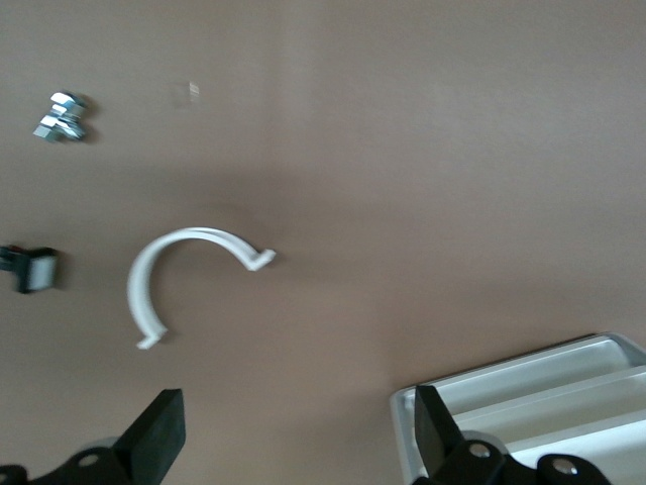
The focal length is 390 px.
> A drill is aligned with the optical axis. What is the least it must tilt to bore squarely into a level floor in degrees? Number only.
14
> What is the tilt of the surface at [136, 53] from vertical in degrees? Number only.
90
